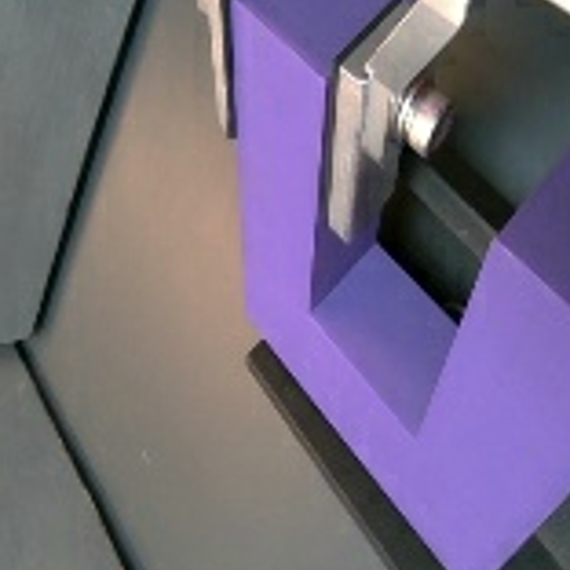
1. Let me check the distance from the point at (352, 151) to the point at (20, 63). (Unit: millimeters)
232 millimeters
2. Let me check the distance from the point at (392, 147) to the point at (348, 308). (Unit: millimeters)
61 millimeters
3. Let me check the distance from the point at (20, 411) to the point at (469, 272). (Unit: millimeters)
278 millimeters
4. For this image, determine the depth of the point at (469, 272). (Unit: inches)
7.6 inches
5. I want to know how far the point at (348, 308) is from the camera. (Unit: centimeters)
17.1 centimeters
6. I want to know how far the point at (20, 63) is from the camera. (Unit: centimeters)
28.6 centimeters
